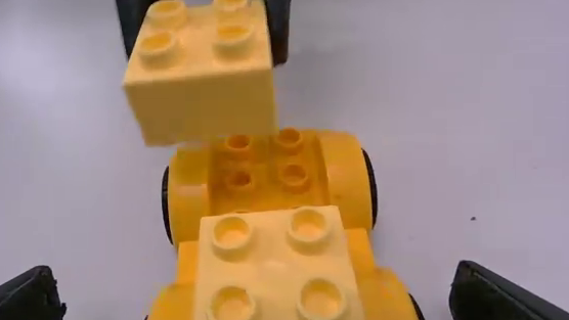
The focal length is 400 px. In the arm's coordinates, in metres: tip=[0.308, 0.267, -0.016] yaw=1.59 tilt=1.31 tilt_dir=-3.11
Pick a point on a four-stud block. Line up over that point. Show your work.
Four-stud block: pixel (202, 84)
Where the gripper would land: (254, 286)
Offset right in the picture ~ -0.008 m
Offset up in the picture ~ 0.023 m
Picture right, in the arm's axes = (cos(yaw), sin(yaw)) = (cos(1.59), sin(1.59)) = (-0.019, 1.000)
Picture up, in the arm's axes = (-sin(yaw), cos(yaw)) = (-1.000, -0.019)
Move = offset right * picture right + offset up * picture up = -0.008 * (-0.019, 1.000) + 0.023 * (-1.000, -0.019) = (-0.023, -0.008) m
Goal = tip + move = (0.308, 0.267) + (-0.023, -0.008) = (0.285, 0.259) m
Distance to move = sqrt((-0.023)**2 + (-0.008)**2) = 0.024 m
Lined up before moving (within 0.02 m)? 0.024 >= 0.02, so no
